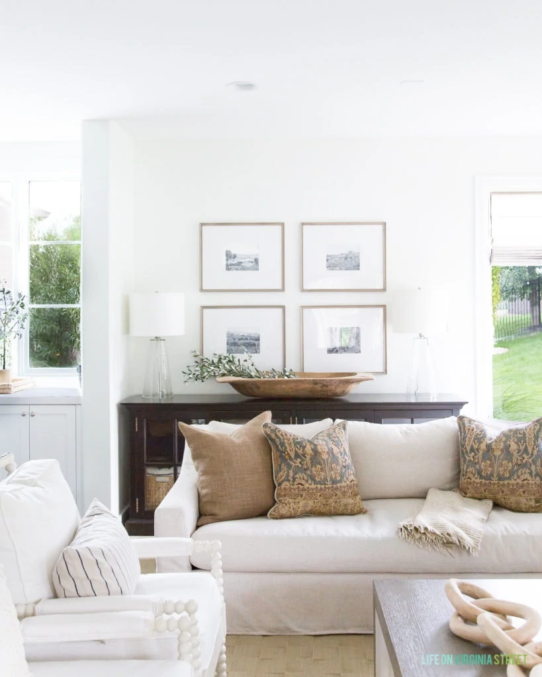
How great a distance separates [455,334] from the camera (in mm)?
4582

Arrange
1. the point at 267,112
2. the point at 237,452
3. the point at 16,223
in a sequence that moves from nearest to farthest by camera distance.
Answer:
the point at 237,452 → the point at 267,112 → the point at 16,223

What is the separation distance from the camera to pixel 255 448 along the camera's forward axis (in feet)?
10.0

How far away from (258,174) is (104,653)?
344cm

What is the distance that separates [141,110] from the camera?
12.8ft

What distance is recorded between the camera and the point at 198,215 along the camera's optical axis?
462cm

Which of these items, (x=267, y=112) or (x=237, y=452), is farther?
(x=267, y=112)

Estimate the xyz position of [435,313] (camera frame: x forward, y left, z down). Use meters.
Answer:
(4.23, -1.05, -0.16)

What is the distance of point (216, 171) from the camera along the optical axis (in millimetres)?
4613

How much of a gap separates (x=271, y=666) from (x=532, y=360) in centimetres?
307

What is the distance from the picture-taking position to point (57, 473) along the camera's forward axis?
2299mm

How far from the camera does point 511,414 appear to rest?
471 centimetres

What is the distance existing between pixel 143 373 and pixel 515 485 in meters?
2.59

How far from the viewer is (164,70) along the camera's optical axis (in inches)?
128

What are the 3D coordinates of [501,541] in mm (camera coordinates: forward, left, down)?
(2748, -959, 842)

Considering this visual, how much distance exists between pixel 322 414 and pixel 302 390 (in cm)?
19

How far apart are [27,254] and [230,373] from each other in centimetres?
171

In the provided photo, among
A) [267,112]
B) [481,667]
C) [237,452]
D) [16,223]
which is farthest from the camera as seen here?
[16,223]

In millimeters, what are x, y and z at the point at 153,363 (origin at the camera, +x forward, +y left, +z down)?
(4387, 781, 164)

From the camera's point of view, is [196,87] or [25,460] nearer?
[196,87]

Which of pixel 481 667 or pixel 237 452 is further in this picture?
pixel 237 452

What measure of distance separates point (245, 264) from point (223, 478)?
200 centimetres

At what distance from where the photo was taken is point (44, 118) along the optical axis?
13.4 ft
